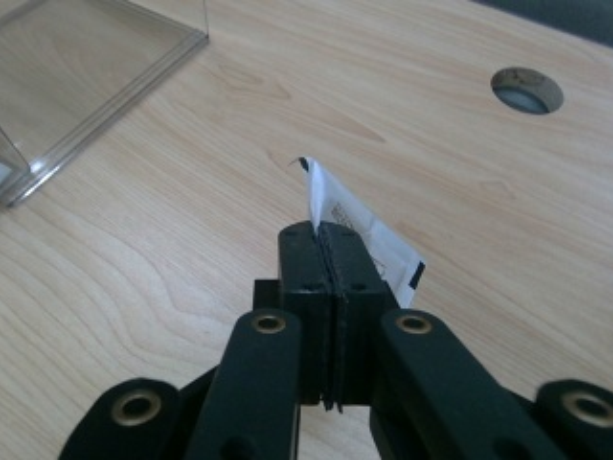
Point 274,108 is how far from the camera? 28.1 centimetres
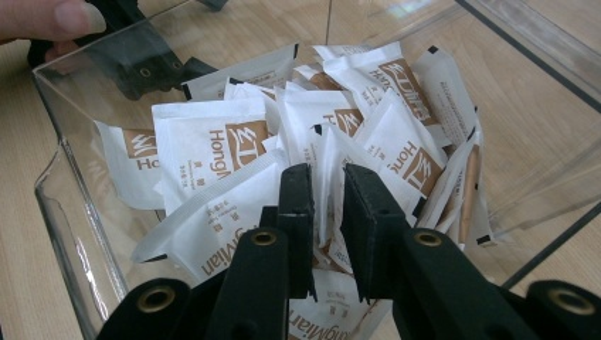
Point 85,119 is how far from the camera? 12.8 centimetres
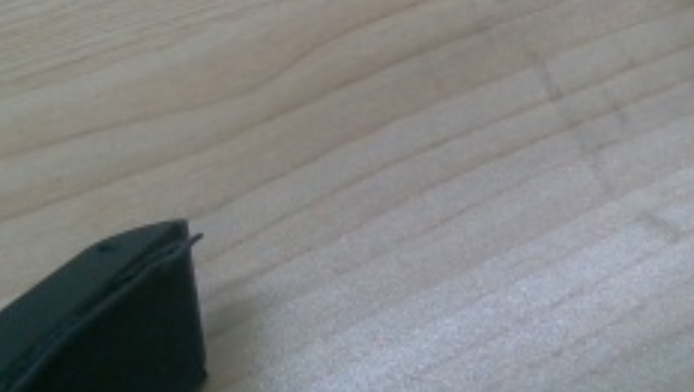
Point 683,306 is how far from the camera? 10.3 centimetres
